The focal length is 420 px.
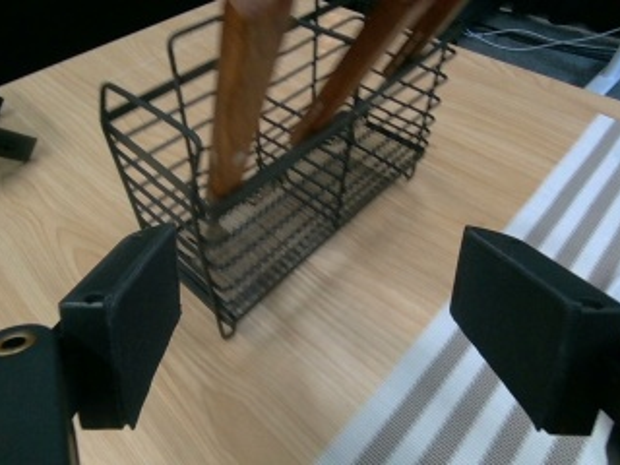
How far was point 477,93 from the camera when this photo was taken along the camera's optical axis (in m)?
0.450

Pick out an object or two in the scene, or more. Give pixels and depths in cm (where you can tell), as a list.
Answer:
- striped mat [464, 386]: 24.5 cm
- black wire basket [291, 194]

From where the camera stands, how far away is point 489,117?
423 millimetres

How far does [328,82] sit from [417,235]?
0.182m

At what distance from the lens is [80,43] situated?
0.930 metres

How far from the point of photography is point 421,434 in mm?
227

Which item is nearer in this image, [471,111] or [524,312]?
[524,312]

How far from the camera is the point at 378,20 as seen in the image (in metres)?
0.129

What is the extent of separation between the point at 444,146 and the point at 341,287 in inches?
7.26

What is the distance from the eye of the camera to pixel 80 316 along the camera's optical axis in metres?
0.064

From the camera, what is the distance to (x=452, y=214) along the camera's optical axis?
0.335 meters

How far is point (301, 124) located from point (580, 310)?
0.457 feet

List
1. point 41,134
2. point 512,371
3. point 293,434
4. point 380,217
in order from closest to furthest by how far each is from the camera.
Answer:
1. point 512,371
2. point 293,434
3. point 380,217
4. point 41,134

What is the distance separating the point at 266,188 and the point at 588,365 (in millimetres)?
286

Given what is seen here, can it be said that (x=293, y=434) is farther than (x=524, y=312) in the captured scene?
Yes

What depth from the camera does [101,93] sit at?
177 mm

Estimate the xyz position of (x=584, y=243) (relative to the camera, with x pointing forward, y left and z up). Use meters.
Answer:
(0.319, -0.197, -0.008)

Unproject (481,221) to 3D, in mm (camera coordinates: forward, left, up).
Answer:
(329, -129, 8)
